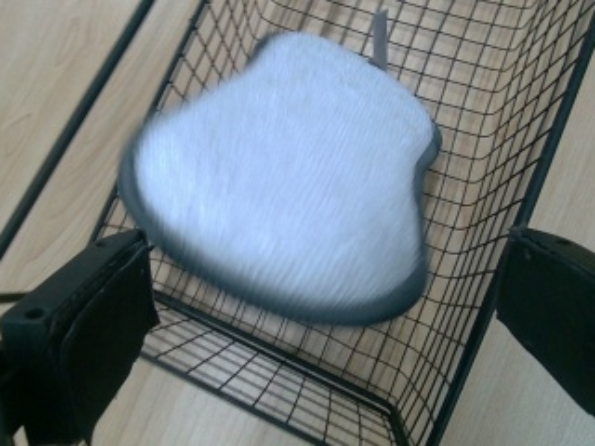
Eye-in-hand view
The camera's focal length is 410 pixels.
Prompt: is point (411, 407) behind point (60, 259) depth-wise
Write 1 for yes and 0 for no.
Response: 0

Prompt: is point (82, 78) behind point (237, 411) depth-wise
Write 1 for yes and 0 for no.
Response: 1

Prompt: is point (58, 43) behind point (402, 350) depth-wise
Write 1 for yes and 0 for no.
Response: 1

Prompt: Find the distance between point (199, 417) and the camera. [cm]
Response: around 22 centimetres

